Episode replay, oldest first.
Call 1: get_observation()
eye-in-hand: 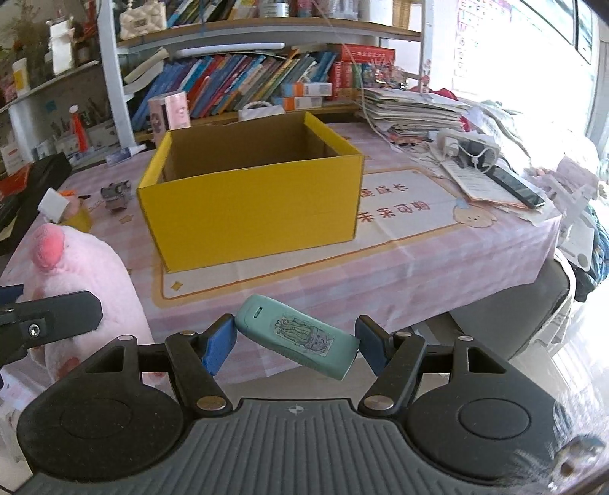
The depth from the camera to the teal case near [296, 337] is 0.118 m.
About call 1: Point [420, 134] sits 0.666 m from the camera.
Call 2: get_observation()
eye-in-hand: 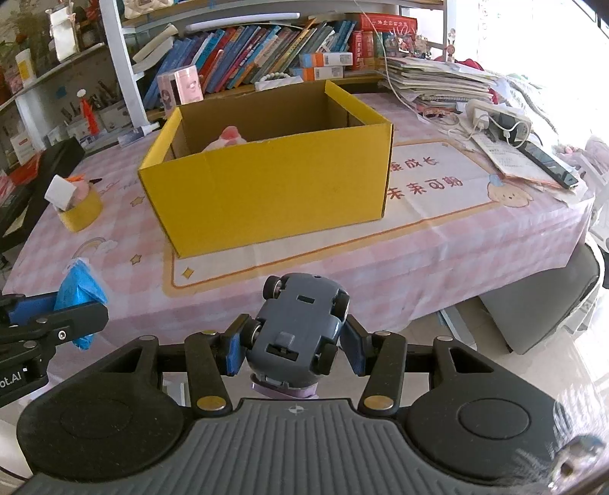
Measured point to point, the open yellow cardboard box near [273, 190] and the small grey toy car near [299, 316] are 0.166 m apart.
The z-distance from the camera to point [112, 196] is 0.432 m.
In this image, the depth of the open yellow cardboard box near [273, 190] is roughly 0.264 m.
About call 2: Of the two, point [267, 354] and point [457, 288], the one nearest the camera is point [267, 354].
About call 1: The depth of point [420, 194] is 0.459 m.
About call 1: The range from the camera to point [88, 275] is 0.108 m.
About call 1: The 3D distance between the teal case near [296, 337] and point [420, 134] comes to 0.738 m.
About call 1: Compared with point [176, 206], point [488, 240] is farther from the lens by 0.100 m.
